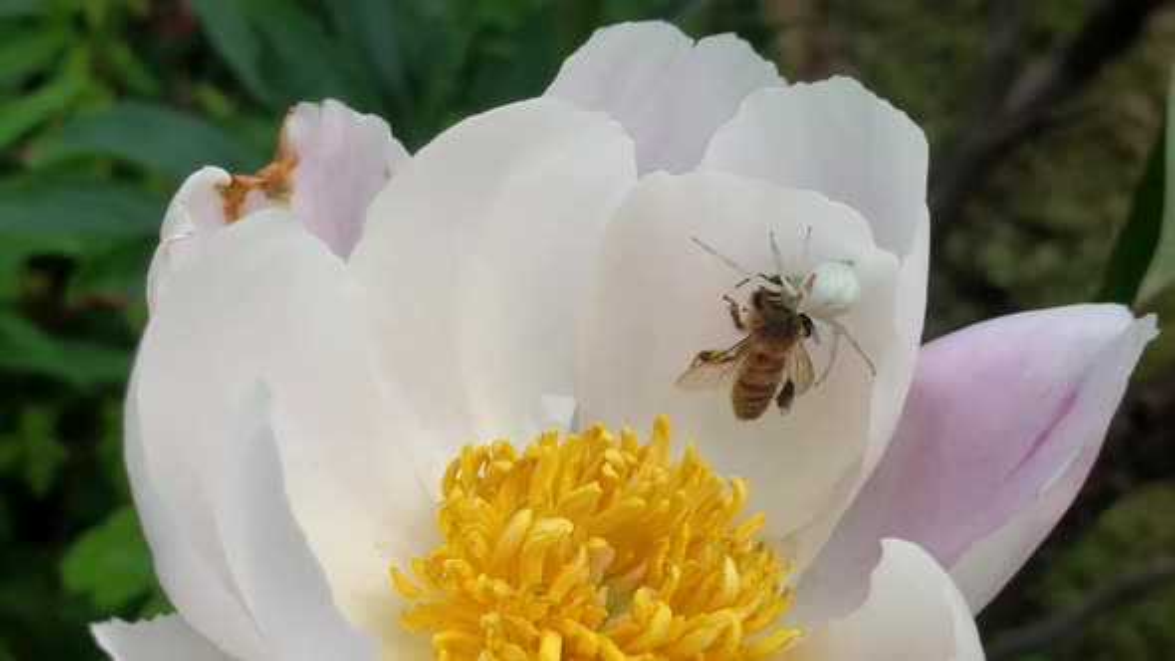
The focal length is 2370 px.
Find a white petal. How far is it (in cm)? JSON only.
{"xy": [857, 178], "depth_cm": 22.0}
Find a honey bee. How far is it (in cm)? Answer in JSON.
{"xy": [777, 335], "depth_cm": 22.5}
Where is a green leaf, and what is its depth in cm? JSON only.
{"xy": [148, 140], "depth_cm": 34.3}
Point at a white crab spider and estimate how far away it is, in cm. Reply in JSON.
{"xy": [811, 295], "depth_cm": 21.9}
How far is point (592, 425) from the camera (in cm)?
24.1
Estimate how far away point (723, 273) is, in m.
0.232
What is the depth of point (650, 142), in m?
0.233
